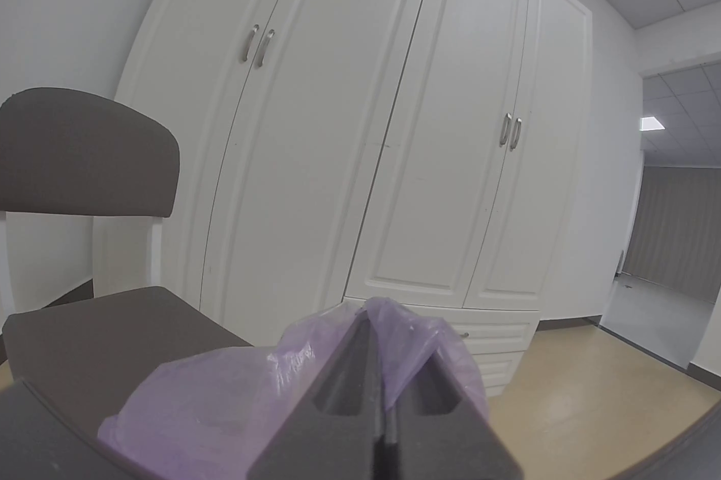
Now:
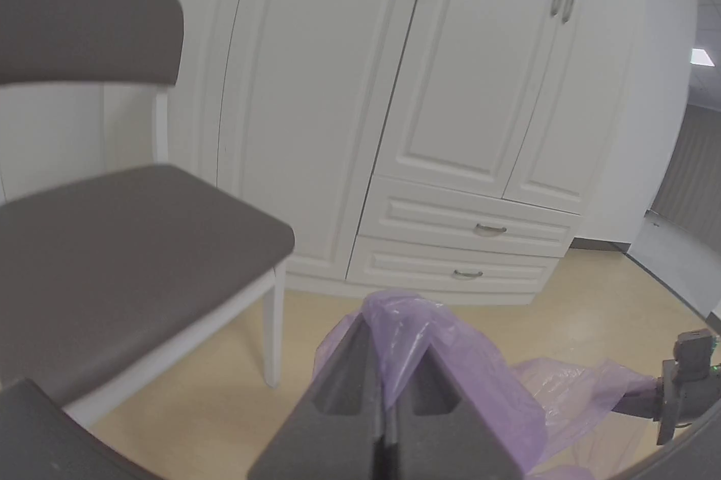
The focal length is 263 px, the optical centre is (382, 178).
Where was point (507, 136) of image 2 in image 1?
[463, 255]
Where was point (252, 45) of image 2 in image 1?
[239, 182]
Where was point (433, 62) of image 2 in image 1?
[396, 199]
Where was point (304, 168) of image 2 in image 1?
[283, 290]
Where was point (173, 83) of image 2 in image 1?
[167, 216]
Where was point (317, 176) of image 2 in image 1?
[294, 298]
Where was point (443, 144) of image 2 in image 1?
[406, 267]
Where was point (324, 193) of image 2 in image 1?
[300, 312]
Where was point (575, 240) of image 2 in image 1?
[543, 323]
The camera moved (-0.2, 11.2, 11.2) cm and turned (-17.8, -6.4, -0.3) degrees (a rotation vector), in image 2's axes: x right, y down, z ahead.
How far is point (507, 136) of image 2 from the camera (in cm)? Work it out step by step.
Same point in image 1: (463, 255)
Lens distortion: too large to triangulate
Depth by eye ~ 68.2 cm
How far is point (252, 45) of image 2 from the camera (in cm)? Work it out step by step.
Same point in image 1: (239, 182)
Lens distortion: too large to triangulate
Depth by eye ~ 52.7 cm
